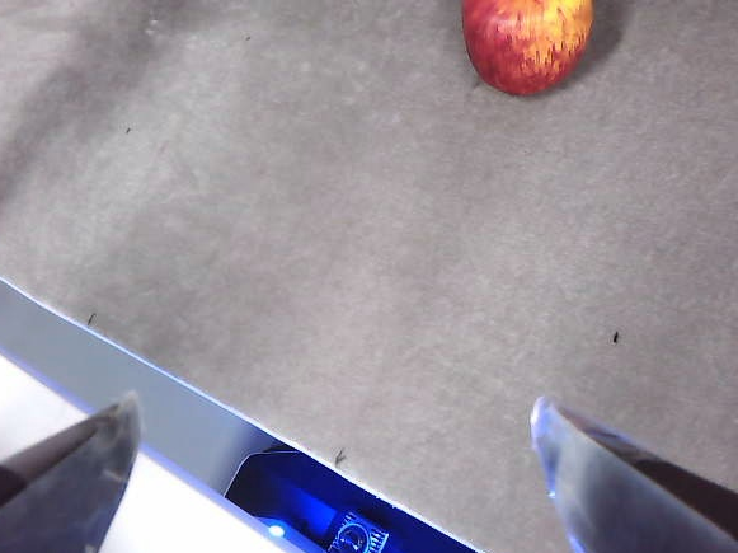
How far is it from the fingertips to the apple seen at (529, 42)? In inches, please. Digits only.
10.2

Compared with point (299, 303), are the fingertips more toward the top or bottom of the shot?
bottom

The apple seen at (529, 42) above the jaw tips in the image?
yes

